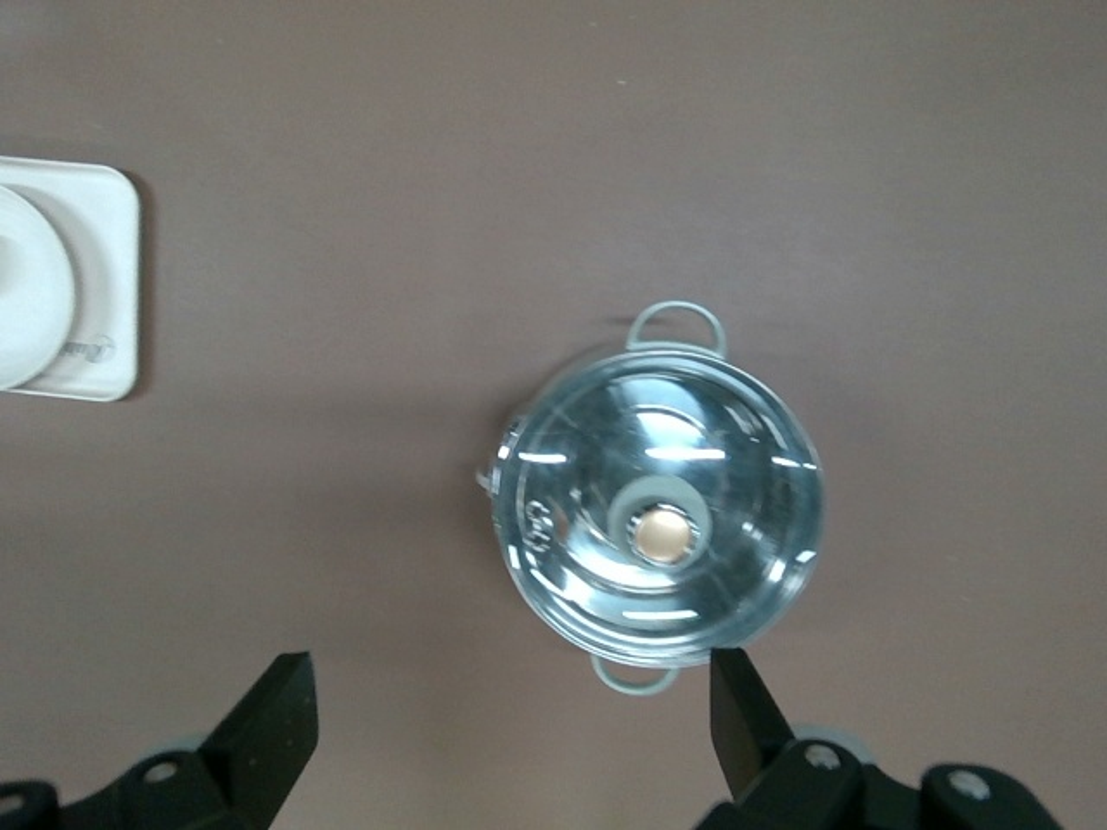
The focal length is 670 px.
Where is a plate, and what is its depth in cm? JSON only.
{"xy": [37, 272], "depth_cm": 63.8}
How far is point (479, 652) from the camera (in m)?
0.658
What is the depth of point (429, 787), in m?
0.677
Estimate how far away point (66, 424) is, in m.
0.658
